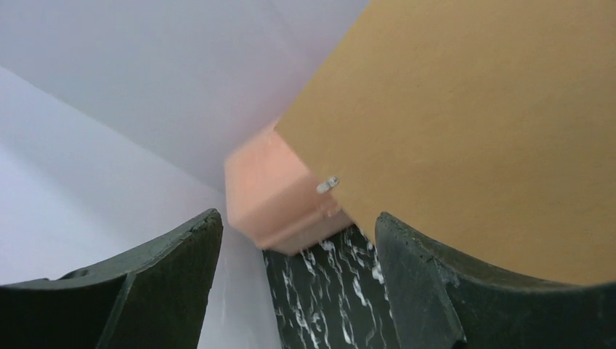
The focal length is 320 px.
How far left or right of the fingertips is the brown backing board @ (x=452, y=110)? 0.106 m right
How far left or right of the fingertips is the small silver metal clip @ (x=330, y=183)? 0.027 m right
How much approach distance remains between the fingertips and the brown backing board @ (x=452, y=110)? ~0.092 m
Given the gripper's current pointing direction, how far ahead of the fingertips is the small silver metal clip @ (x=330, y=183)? ~0.094 m
